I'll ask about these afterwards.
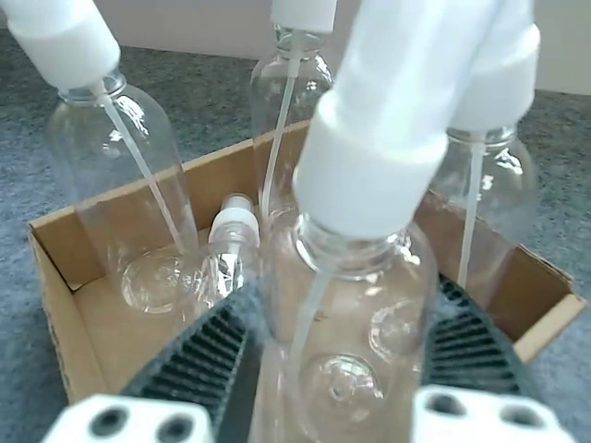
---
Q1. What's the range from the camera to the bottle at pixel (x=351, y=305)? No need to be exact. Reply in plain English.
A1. It's 4 inches away.

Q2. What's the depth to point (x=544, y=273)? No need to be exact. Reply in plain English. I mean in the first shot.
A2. Point (x=544, y=273) sits about 6 inches away.

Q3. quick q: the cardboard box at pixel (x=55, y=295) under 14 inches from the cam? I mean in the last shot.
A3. Yes

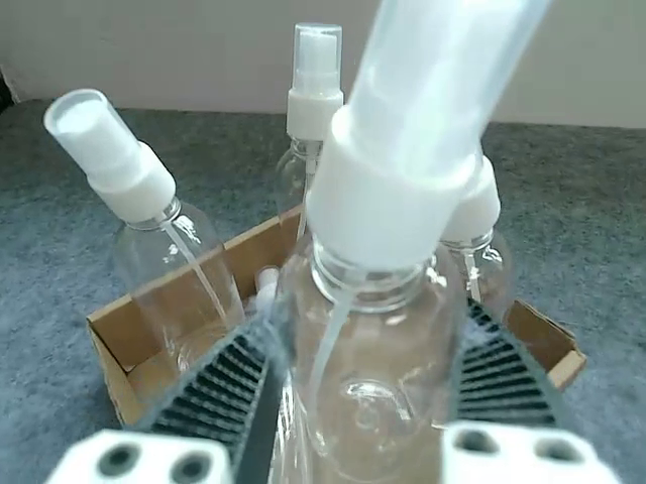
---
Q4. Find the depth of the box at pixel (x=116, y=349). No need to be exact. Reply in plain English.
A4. Roughly 9 inches from the viewpoint.

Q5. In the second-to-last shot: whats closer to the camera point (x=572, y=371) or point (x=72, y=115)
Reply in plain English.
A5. Point (x=72, y=115) is closest.

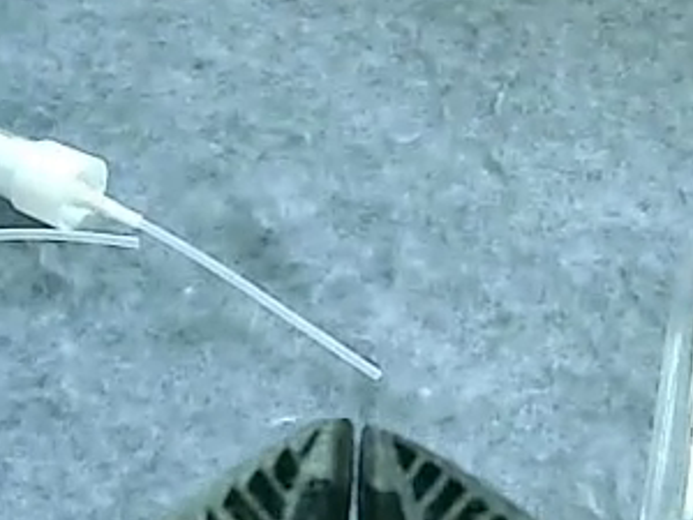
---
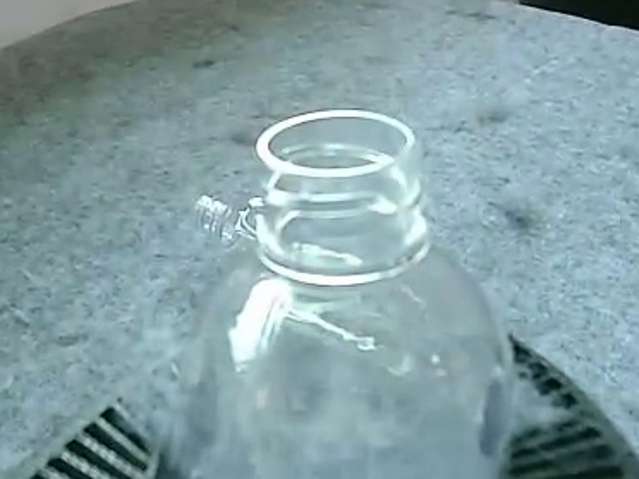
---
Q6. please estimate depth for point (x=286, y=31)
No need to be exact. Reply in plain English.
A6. I'd say 23 inches.

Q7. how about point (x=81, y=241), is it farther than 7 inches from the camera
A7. Yes

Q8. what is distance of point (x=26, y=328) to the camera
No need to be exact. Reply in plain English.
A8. Roughly 12 inches from the viewpoint.

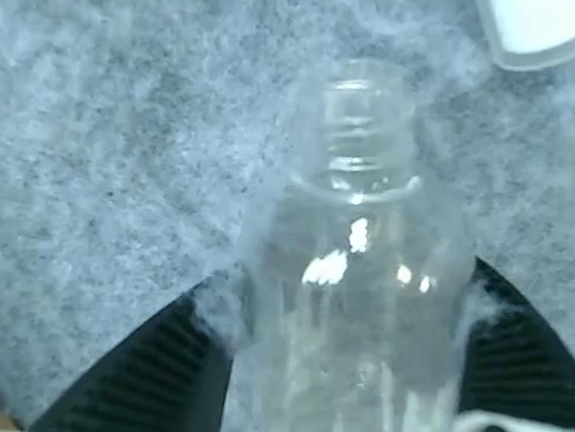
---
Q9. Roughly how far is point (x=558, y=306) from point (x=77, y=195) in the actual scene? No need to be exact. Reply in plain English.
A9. approx 4 inches

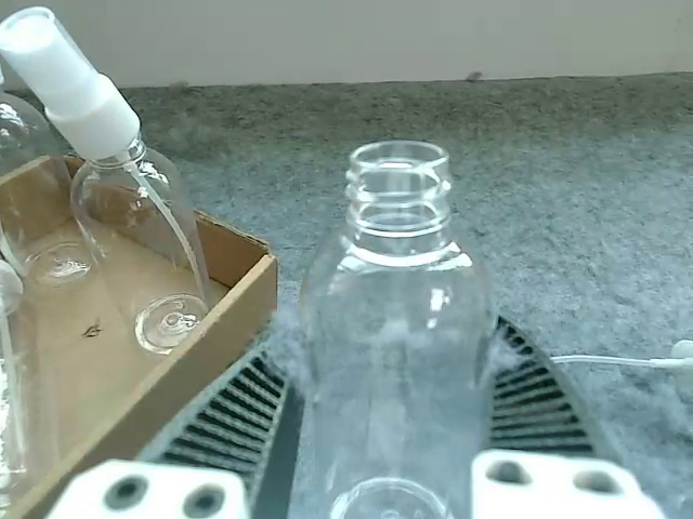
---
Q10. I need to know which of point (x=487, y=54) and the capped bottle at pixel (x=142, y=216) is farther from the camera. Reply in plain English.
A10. Point (x=487, y=54) sits farther back.

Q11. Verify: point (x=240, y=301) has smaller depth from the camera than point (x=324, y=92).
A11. Yes

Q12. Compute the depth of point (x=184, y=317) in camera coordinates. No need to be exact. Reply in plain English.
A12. The camera is 9 inches from point (x=184, y=317).

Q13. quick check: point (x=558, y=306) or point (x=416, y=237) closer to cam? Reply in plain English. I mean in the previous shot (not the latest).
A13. Point (x=416, y=237), I think.

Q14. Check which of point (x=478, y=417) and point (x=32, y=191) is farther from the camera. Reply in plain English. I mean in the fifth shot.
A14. I'd go with point (x=32, y=191).

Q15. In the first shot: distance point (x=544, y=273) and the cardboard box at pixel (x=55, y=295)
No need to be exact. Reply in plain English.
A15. Estimated: 7 inches.

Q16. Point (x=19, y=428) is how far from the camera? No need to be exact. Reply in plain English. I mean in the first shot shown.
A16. It's about 6 inches away.

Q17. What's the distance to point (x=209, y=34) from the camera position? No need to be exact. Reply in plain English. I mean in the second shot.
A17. I'd estimate 15 inches.

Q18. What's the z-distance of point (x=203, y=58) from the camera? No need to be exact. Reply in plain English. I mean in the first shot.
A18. Somewhere near 14 inches.

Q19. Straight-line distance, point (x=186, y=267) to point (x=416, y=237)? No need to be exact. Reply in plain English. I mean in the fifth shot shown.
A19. 2 inches or so.

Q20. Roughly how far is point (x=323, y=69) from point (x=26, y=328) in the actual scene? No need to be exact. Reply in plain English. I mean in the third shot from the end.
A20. Around 12 inches.

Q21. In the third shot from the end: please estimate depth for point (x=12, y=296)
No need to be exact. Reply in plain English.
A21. Depth: 12 inches.

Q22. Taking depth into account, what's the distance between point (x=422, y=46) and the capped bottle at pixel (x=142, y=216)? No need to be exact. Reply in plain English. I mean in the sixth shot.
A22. About 13 inches apart.

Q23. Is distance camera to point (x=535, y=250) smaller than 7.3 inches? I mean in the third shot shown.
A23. No

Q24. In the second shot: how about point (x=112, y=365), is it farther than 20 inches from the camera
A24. No

